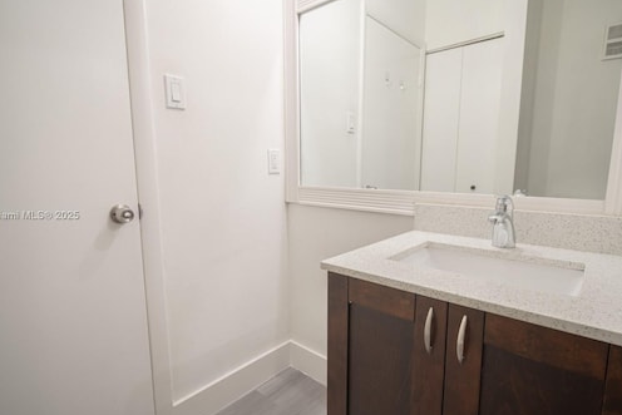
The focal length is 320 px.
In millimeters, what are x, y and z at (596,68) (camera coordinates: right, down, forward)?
(845, -410, 949)

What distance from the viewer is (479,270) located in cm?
102

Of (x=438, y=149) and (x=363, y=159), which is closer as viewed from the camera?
(x=438, y=149)

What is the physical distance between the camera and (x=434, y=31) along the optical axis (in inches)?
54.3

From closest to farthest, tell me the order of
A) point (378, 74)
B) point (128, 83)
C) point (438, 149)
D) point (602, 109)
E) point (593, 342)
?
1. point (593, 342)
2. point (602, 109)
3. point (128, 83)
4. point (438, 149)
5. point (378, 74)

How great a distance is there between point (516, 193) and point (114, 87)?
1.41 metres

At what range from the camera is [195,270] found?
138 cm

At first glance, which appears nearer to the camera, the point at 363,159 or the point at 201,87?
the point at 201,87

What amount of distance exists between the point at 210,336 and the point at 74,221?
0.73 metres

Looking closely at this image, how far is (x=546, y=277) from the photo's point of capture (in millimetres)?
913

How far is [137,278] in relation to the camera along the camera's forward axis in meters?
1.22

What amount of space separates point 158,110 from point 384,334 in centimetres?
109

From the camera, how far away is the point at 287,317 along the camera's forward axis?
1.84 m

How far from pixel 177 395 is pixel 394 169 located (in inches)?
53.9

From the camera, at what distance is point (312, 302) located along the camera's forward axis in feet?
5.63

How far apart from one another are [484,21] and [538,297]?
1.09 meters

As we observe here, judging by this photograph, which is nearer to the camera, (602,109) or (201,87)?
(602,109)

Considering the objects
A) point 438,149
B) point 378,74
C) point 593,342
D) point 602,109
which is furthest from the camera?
point 378,74

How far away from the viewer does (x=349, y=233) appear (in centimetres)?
153

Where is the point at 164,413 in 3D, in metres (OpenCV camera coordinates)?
(-0.59, 0.83, 1.31)

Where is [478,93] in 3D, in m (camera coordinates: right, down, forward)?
(0.65, -0.44, 1.26)

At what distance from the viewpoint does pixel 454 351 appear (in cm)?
67

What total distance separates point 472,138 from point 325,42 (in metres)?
0.88
